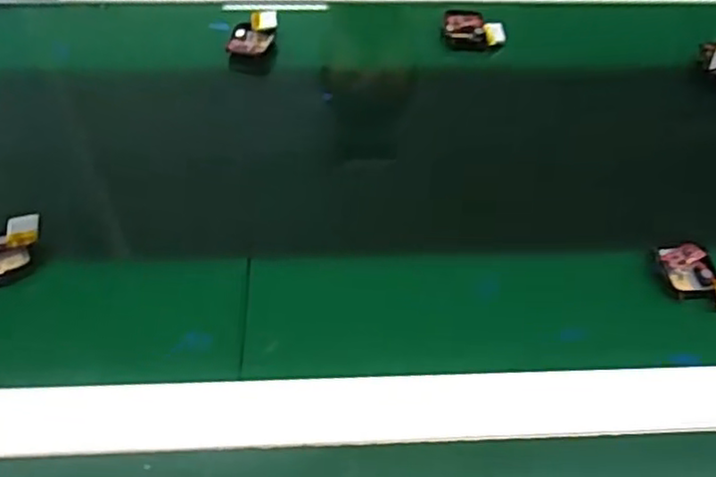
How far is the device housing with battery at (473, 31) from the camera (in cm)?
59.4
